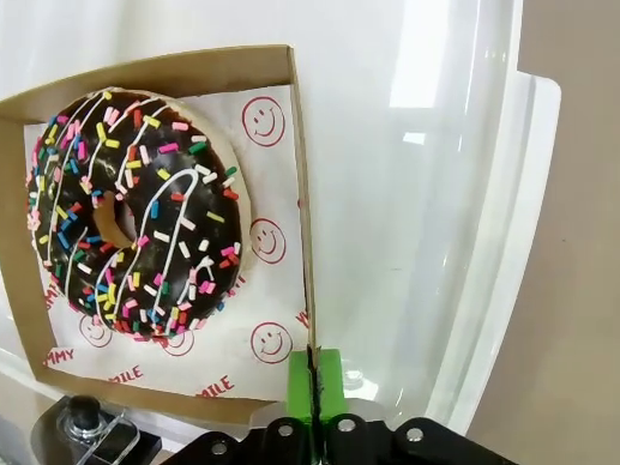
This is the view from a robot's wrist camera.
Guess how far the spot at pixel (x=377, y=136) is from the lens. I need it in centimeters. 14.5cm
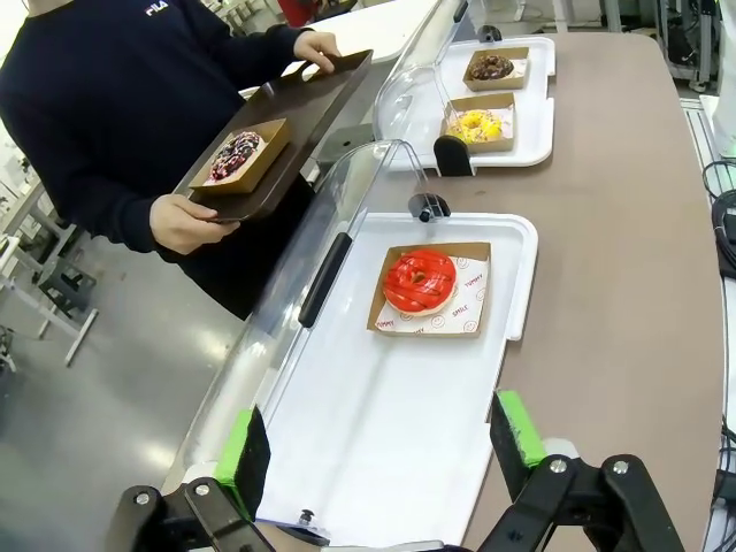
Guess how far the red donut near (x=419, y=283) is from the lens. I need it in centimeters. 51.2cm
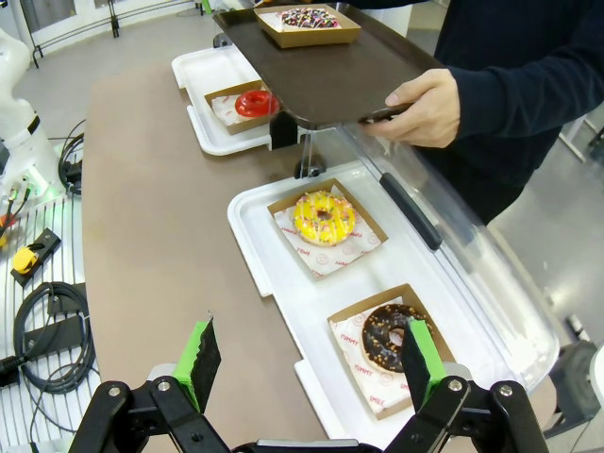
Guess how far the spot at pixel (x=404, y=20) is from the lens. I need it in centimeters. 275.7cm
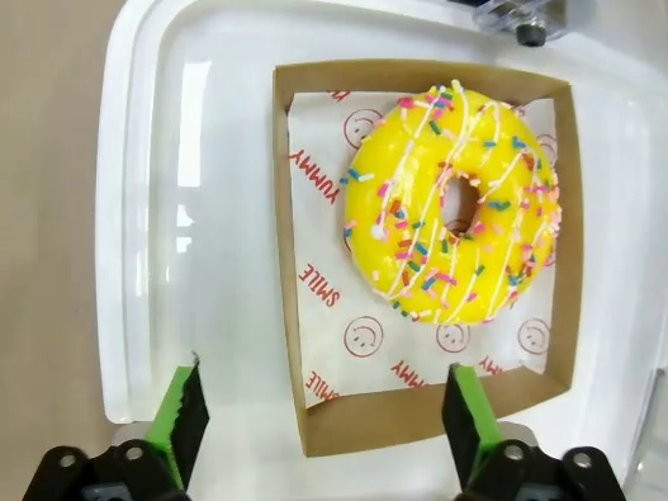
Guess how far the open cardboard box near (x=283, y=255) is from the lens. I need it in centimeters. 16.8cm
